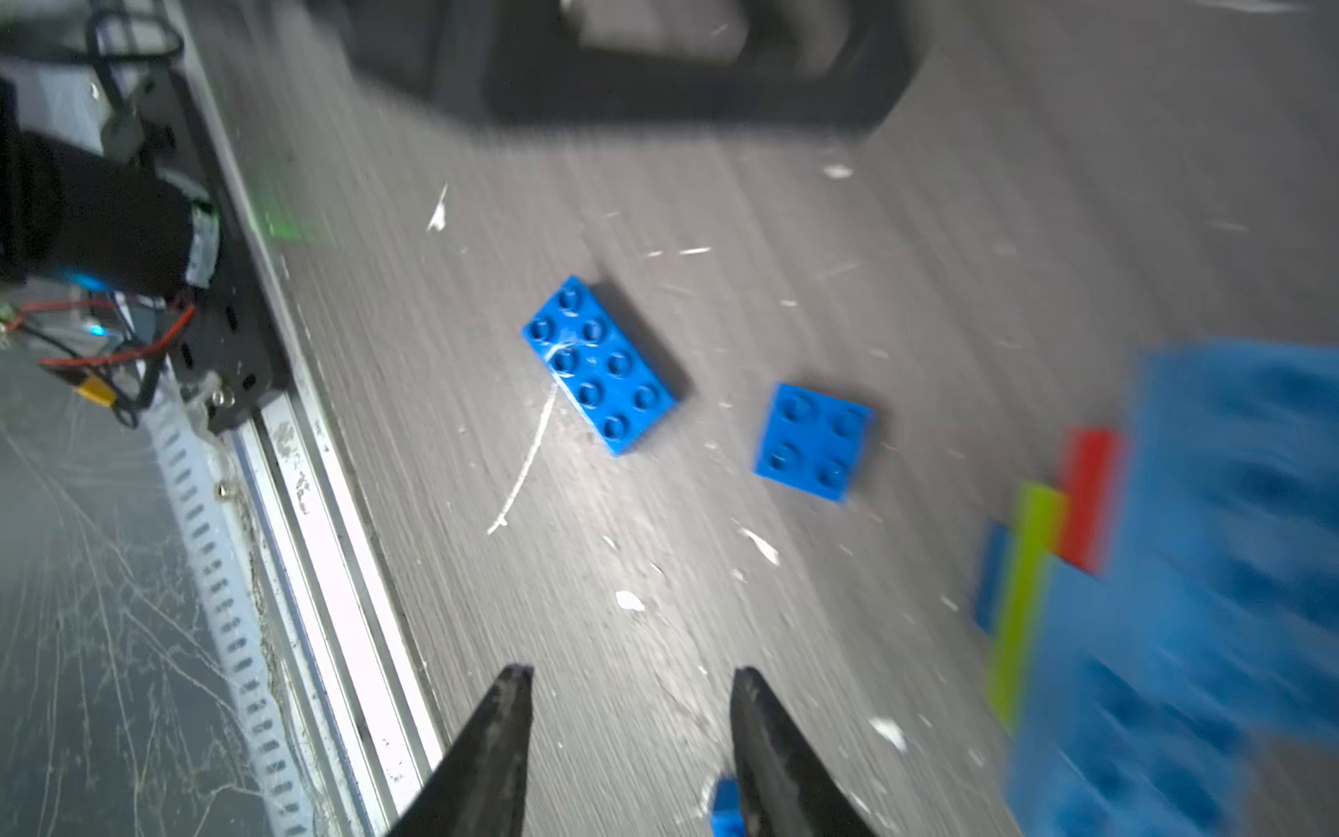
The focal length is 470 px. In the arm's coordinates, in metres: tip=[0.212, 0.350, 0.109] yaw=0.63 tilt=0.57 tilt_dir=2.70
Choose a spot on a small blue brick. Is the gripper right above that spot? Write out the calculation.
Small blue brick: at (616, 390)
Where the gripper would land: (727, 567)
Error right in the image ≈ -0.040 m
Error up in the image ≈ 0.064 m
Image right, in the arm's axes = (cos(yaw), sin(yaw)) = (cos(0.63), sin(0.63)) = (0.808, 0.589)
Image up, in the arm's axes = (-sin(yaw), cos(yaw)) = (-0.589, 0.808)
Move = error right · image right + error up · image up = -0.040 · (0.808, 0.589) + 0.064 · (-0.589, 0.808) = (-0.070, 0.028) m
Target = tip + move = (0.212, 0.350) + (-0.070, 0.028) = (0.142, 0.378) m
Distance to move = √((-0.070)² + 0.028²) = 0.075 m
Lined up (within 0.02 m)? 0.075 ≥ 0.02, so no
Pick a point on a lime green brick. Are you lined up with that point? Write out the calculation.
Lime green brick: at (1039, 515)
Where the gripper would land: (727, 567)
Error right in the image ≈ 0.092 m
Error up in the image ≈ 0.027 m
Image right, in the arm's axes = (cos(yaw), sin(yaw)) = (cos(0.63), sin(0.63)) = (0.808, 0.589)
Image up, in the arm's axes = (-sin(yaw), cos(yaw)) = (-0.589, 0.808)
Move = error right · image right + error up · image up = 0.092 · (0.808, 0.589) + 0.027 · (-0.589, 0.808) = (0.058, 0.076) m
Target = tip + move = (0.212, 0.350) + (0.058, 0.076) = (0.270, 0.426) m
Distance to move = √(0.058² + 0.076²) = 0.096 m
Lined up (within 0.02 m)? 0.096 ≥ 0.02, so no
